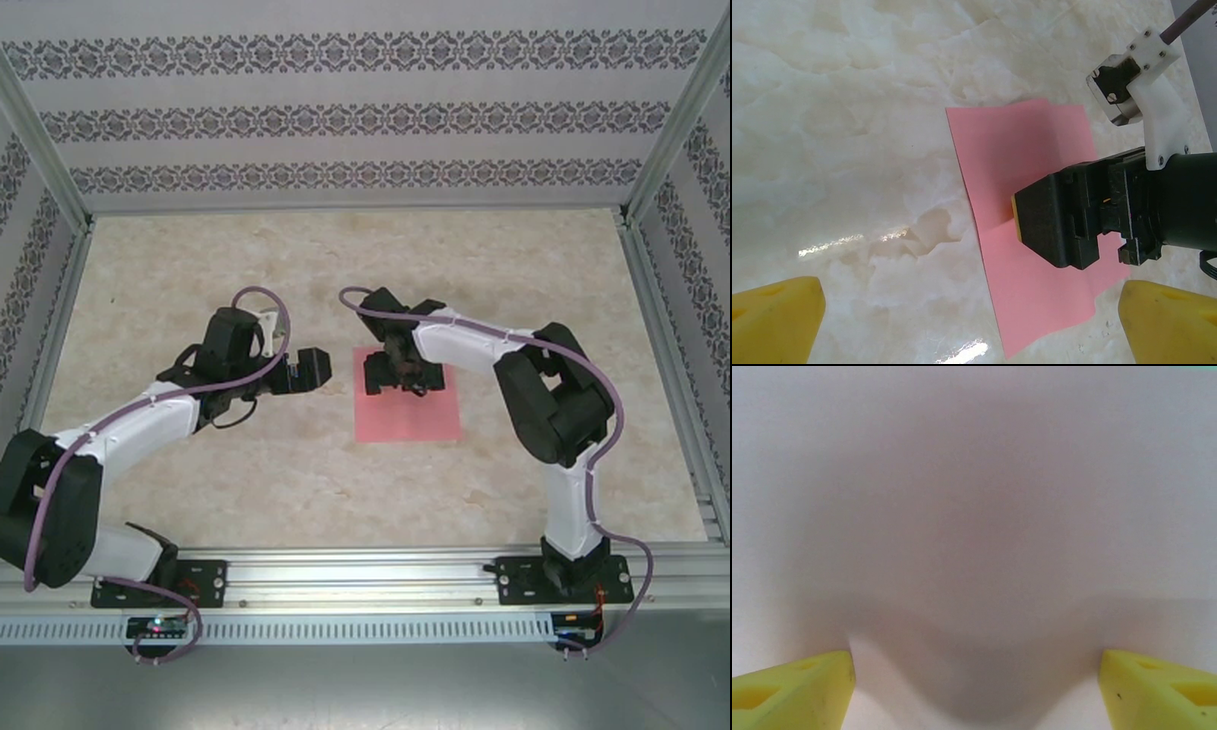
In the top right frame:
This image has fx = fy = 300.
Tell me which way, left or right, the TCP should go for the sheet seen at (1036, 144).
The answer is right.
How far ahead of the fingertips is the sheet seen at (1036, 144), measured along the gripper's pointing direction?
19.0 cm more.
